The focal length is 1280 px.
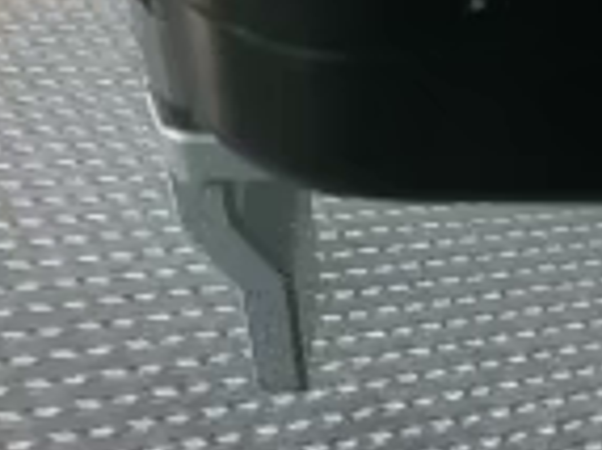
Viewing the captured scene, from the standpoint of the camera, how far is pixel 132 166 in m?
0.608

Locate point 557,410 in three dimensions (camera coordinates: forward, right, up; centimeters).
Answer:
(51.8, 10.6, -7.6)

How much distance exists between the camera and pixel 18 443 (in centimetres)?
44.7

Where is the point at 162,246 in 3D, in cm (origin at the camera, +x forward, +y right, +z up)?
(56.0, -5.9, -0.9)

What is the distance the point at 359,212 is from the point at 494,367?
118mm

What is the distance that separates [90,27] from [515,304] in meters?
0.290

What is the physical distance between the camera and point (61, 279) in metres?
0.527

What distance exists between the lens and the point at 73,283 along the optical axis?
52.5 centimetres

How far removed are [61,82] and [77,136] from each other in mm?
52

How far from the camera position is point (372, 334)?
0.538 metres

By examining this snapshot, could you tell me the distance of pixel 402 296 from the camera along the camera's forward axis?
1.850 feet

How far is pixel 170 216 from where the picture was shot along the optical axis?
0.580 metres

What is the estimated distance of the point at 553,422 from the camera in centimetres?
51.0

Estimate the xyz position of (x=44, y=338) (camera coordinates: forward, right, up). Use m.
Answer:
(0.494, -0.096, -0.043)

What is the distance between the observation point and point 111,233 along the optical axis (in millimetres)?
560
